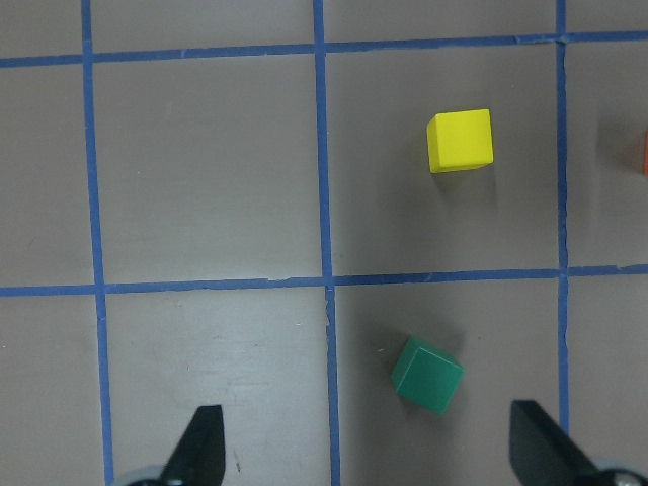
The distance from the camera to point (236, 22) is 18.9 in.
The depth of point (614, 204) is 18.9 in.
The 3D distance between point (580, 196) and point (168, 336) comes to 17.7 in.
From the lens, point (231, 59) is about 19.0 in away.
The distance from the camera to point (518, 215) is 19.0 in.
